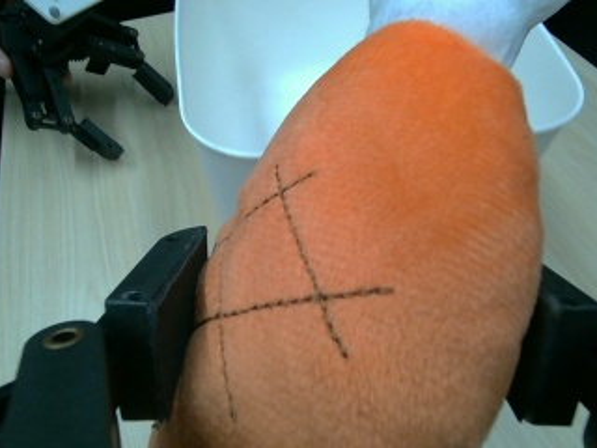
Give me the depth of the point at (x=532, y=370). In centimetres, please. Just the number.

7.2

At what distance from the camera does the point at (x=109, y=327) appear (centimetres)? Just the number.

6.7

Report the depth difference of the point at (x=590, y=273) with respect to the point at (x=200, y=308). In centimetres, please. Just the number.

22.2

Do you think the point at (x=291, y=424) or the point at (x=579, y=204) is closer to the camera?

point at (x=291, y=424)

Taking 50 centimetres as the threshold, is the point at (x=12, y=249) beyond it from the camera? True or false?

false

How far off is the point at (x=579, y=204) from the point at (x=532, y=370) (centimetres)? Just the number.

33.0

